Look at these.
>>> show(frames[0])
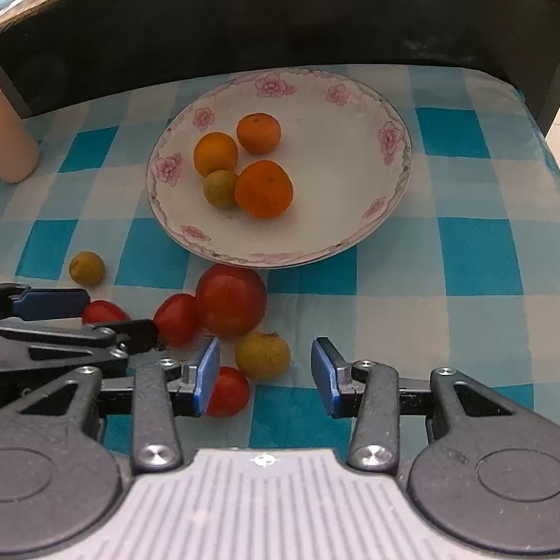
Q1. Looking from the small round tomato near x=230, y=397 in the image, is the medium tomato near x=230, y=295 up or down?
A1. Up

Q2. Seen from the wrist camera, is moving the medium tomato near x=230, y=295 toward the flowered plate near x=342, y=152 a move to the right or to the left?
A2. Right

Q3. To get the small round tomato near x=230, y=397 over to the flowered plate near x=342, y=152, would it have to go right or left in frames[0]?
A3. Right

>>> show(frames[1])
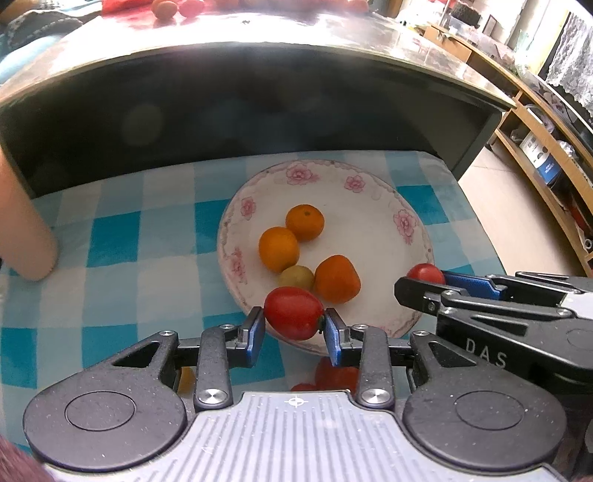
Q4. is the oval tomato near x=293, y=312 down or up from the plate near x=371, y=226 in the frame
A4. Down

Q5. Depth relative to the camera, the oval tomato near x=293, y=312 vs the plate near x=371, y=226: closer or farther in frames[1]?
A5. Closer

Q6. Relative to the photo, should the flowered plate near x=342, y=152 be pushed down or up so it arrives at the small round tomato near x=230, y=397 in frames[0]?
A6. Down

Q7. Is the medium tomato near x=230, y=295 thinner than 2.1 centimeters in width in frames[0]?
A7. No

